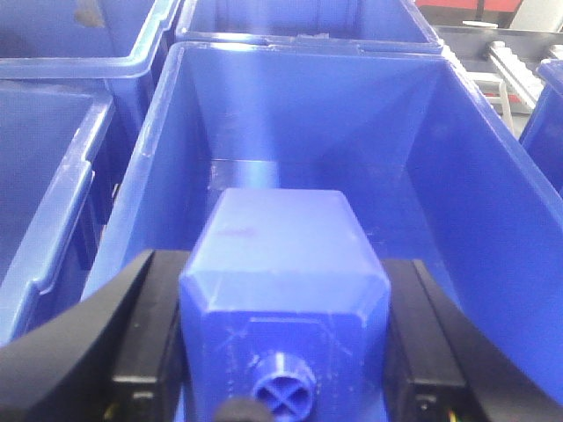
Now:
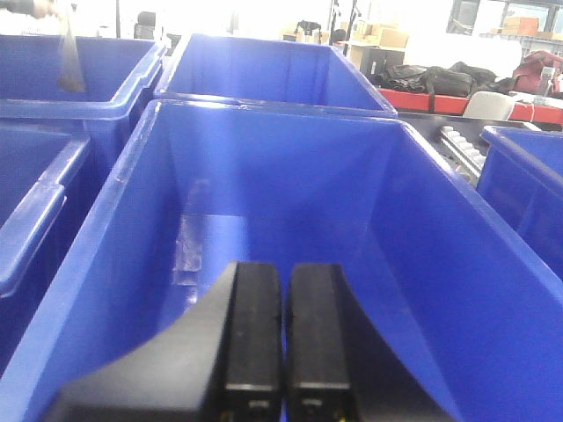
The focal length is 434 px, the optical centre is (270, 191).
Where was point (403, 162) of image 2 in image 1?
[446, 106]
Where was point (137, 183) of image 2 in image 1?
[164, 150]
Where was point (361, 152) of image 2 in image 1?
[400, 93]
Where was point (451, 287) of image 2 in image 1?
[490, 251]
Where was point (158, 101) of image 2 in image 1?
[181, 45]
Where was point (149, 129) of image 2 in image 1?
[172, 84]
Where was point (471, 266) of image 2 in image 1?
[513, 234]
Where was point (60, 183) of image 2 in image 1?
[86, 159]
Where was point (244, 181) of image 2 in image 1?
[275, 126]
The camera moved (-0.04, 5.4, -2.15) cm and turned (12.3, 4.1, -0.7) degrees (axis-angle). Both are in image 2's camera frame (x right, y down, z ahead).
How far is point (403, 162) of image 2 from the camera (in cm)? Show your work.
Same point in image 1: (446, 106)
Lens distortion: small
Without the rotation = (446, 106) rotated by (-12.3, -4.1, 0.7) degrees = (408, 203)
Disparity in y = 203 − 162 = 41 px
Pixels from centre = 203 − 191 = 12 px
Depth = (focal length × move down − pixels from centre × move ahead) ÷ disparity = (434 × 5.4 − 12 × (-2.15)) ÷ 41 = (2343.6 − (-25.8)) ÷ 41 = 2369.4 ÷ 41 = 57.8 cm
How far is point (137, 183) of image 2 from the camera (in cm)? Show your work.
Same point in image 1: (164, 150)
Lens distortion: small
Without the rotation = (164, 150) rotated by (-12.3, -4.1, 0.7) degrees = (130, 242)
Disparity in y = 242 − 183 = 59 px
Pixels from centre = 242 − 191 = 51 px
Depth = (focal length × move down − pixels from centre × move ahead) ÷ disparity = (434 × 5.4 − 51 × (-2.15)) ÷ 59 = (2343.6 − (-109.65)) ÷ 59 = 2453.25 ÷ 59 = 41.6 cm
